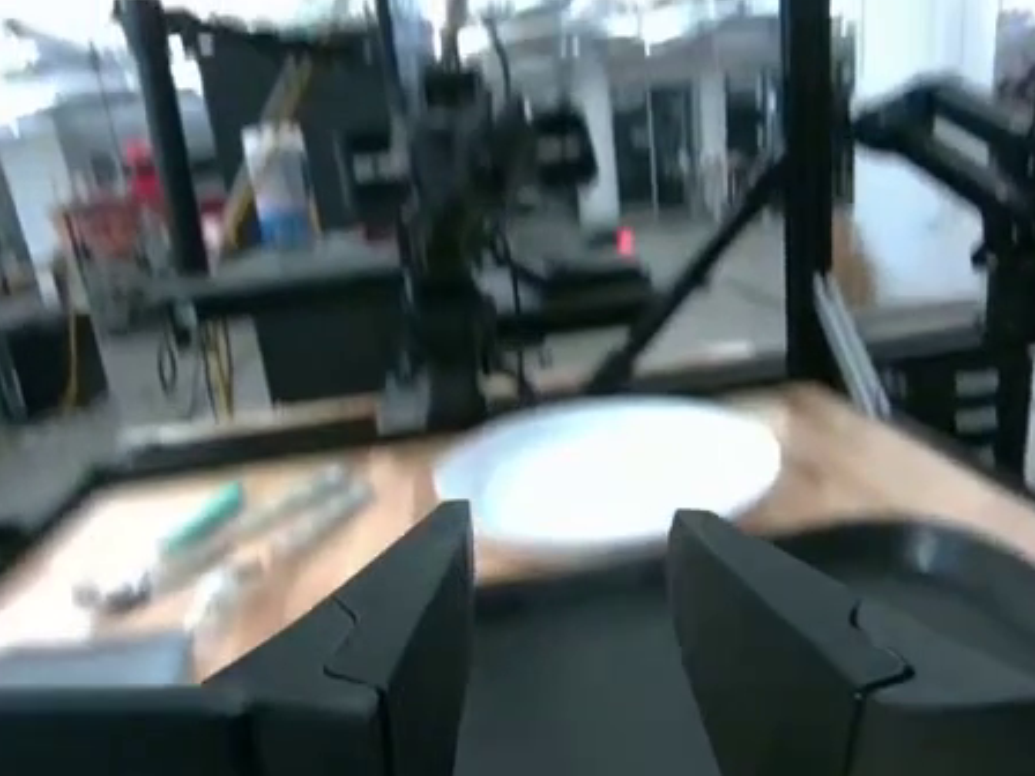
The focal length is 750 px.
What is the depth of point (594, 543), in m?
0.46
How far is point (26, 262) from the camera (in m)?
3.92
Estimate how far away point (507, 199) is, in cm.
54.5
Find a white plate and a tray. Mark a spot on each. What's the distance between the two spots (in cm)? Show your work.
White plate: pixel (613, 465), depth ~ 62.3 cm
Tray: pixel (936, 585), depth ~ 40.3 cm
Difference in the image plane ~ 15.1 cm
Depth difference = 62.3 - 40.3 = 22.0 cm
Straight-line distance = sqrt(difference in the image plane**2 + depth difference**2) = sqrt(15.1**2 + 22.0**2) = 26.7 cm
